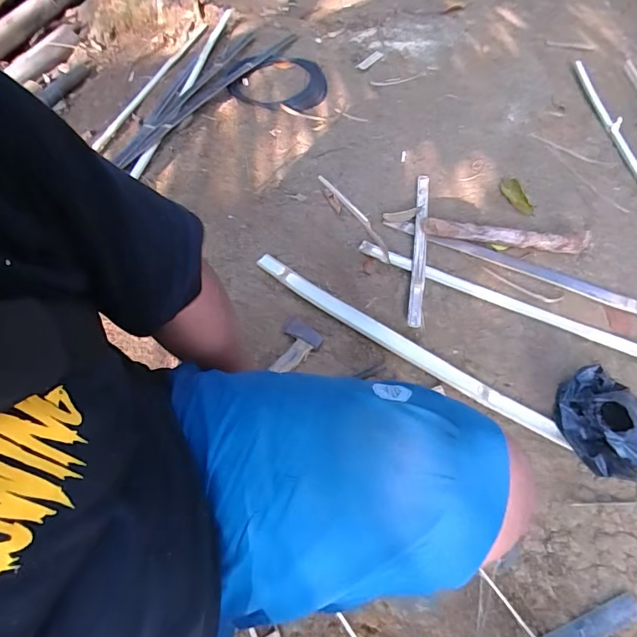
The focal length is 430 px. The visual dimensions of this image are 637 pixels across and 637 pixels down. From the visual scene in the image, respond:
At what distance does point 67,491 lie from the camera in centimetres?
20.0

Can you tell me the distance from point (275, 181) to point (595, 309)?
2.763 feet

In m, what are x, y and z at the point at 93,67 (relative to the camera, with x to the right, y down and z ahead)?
(-0.837, -0.937, 1.535)

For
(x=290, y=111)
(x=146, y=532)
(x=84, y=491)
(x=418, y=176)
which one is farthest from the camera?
(x=290, y=111)

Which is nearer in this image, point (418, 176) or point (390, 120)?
point (418, 176)

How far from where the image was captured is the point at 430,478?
30.2cm

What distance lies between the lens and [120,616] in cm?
22.8

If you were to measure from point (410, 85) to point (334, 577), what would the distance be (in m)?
1.506

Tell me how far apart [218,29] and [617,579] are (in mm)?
2099

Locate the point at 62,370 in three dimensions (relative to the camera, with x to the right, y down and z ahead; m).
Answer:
(-0.120, 0.024, 0.201)

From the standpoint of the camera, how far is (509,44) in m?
1.551

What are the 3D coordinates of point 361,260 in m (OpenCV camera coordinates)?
(0.104, -0.142, 1.038)

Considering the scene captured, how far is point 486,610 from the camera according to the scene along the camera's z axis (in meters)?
0.671

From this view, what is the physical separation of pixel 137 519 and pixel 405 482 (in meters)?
0.171

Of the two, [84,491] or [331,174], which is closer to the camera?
[84,491]

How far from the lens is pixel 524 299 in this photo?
992mm

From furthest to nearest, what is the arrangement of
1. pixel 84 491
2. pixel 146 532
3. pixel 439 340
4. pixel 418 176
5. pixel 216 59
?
1. pixel 216 59
2. pixel 418 176
3. pixel 439 340
4. pixel 146 532
5. pixel 84 491

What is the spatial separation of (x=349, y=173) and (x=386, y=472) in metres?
1.036

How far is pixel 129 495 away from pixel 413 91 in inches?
59.19

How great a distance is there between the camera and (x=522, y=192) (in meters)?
1.144

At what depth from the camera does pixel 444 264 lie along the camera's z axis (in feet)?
3.360

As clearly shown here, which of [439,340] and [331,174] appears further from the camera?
[331,174]

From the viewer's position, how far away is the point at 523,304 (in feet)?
3.232
